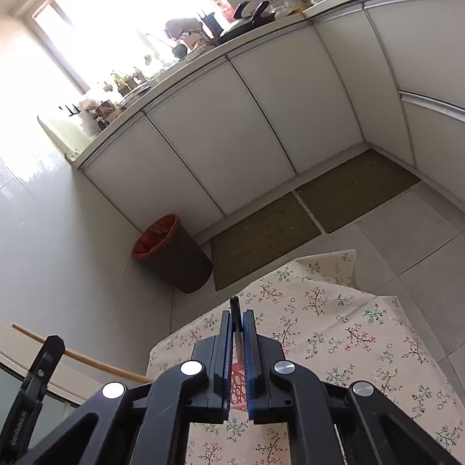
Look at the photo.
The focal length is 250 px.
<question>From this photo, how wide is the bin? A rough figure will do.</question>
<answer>roughly 0.22 m</answer>
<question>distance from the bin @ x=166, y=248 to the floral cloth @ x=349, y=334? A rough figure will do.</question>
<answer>Around 0.77 m.</answer>
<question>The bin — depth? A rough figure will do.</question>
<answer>The depth is 0.96 m.</answer>
